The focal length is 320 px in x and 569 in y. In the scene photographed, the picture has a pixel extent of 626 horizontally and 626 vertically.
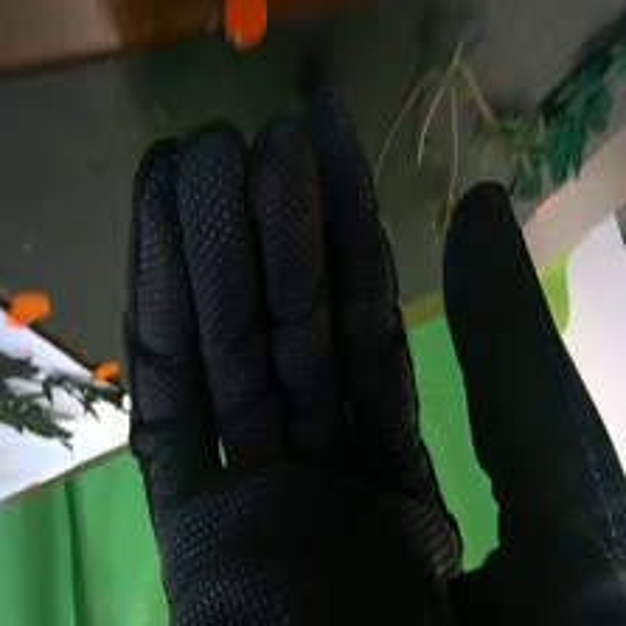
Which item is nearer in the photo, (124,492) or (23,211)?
(23,211)

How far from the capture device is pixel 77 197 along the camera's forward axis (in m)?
0.123

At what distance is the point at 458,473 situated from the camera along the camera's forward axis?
1.403 meters

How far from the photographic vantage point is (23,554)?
1121 millimetres

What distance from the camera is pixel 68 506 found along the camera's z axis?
1184 mm

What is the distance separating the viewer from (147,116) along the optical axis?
0.360 ft

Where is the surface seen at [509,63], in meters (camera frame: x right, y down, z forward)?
(0.096, -0.069, 0.153)

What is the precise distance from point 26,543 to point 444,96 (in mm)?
1546

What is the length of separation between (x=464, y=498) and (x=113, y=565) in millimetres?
1426

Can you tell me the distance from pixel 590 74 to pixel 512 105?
42mm

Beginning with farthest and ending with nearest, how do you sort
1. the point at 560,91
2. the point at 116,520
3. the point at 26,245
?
the point at 116,520
the point at 560,91
the point at 26,245

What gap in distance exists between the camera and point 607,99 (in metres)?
0.190

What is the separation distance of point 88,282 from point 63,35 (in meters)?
0.094

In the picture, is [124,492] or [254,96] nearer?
[254,96]

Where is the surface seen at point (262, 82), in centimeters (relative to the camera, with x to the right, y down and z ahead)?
(-1.9, -4.8, 11.6)

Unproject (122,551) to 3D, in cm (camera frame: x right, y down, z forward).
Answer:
(-71.9, 50.5, 119.0)

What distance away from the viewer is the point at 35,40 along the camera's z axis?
0.277ft

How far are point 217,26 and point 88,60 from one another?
3.7cm

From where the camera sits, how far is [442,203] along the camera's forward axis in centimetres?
23.4

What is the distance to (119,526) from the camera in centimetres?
120.5

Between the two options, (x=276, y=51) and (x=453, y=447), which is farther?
(x=453, y=447)

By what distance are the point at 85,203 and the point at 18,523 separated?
1.458 meters

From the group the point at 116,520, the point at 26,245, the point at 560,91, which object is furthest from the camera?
the point at 116,520
